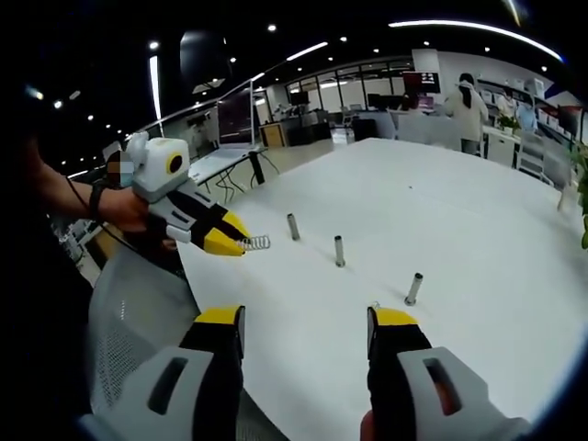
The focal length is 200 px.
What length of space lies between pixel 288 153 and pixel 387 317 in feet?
15.153

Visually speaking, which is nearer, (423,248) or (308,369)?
(308,369)

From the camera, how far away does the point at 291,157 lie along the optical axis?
4007 mm

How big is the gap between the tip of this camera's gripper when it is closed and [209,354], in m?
0.079

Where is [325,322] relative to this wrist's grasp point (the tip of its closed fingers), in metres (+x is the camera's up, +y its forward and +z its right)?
(-0.071, 0.112, 0.028)

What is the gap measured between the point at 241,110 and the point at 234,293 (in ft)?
1.911

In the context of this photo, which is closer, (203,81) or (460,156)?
(460,156)

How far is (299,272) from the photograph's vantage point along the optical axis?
326mm

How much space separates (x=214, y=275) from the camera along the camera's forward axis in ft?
1.170

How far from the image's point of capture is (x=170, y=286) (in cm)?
30.8

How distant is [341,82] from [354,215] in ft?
20.516

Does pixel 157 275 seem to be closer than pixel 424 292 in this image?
No

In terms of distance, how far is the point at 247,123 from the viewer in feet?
1.846

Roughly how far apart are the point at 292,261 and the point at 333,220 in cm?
14.1

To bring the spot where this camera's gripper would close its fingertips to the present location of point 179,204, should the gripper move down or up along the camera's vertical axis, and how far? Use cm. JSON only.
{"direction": "up", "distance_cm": 8.8}

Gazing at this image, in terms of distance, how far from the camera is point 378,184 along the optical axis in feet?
1.778

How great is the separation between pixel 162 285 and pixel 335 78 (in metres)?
6.567

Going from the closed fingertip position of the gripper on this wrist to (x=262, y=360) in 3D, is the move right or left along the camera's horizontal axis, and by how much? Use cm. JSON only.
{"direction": "left", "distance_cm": 5.5}

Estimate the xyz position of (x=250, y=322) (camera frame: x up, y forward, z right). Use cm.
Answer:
(-14.6, 25.8, -7.7)

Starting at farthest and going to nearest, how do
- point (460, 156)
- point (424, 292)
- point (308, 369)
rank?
point (460, 156)
point (424, 292)
point (308, 369)

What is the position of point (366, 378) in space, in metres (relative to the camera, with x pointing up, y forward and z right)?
(-0.174, 0.161, 0.073)

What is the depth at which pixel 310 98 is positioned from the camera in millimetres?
5321

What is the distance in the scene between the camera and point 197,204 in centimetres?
22.5

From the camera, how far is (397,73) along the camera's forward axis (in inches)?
149.19

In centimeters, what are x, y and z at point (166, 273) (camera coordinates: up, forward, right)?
(-10.1, 32.4, -28.0)

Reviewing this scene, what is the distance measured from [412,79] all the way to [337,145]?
2.391 m

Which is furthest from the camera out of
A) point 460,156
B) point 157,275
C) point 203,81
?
point 203,81
